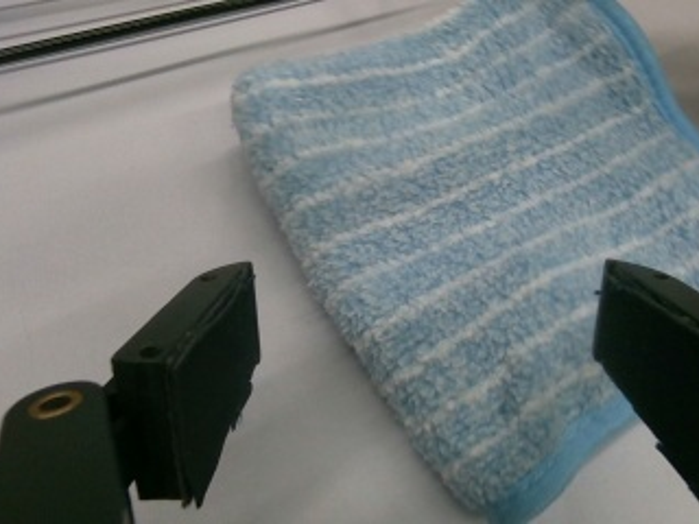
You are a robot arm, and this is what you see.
### Give the pixel coordinates of the towel. Answer in JSON.
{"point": [505, 252]}

